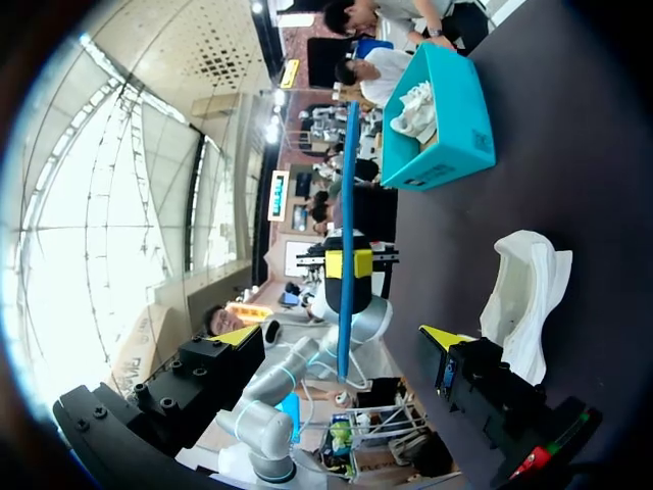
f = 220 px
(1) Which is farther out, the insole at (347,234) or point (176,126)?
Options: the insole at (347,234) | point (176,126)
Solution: point (176,126)
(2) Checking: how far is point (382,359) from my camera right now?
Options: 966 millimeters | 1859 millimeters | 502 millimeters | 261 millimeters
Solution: 966 millimeters
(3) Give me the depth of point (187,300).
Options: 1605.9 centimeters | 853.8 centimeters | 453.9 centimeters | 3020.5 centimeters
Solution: 453.9 centimeters
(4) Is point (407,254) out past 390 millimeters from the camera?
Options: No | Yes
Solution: Yes
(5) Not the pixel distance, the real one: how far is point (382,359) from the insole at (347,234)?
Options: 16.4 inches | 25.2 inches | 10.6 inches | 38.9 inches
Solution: 38.9 inches
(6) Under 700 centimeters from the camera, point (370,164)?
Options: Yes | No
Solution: Yes
